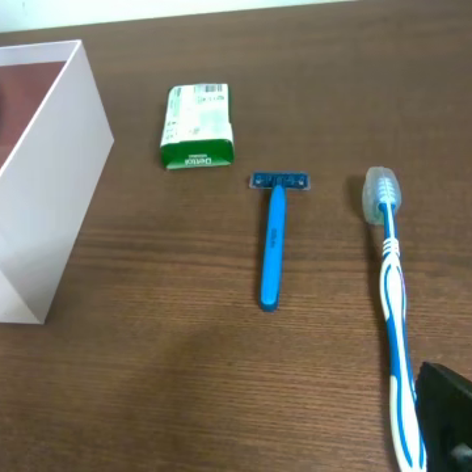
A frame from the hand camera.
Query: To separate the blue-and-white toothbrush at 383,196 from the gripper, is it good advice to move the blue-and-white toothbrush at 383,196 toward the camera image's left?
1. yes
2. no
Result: 2. no
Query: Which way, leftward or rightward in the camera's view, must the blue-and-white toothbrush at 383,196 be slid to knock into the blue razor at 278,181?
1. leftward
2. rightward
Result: 1. leftward
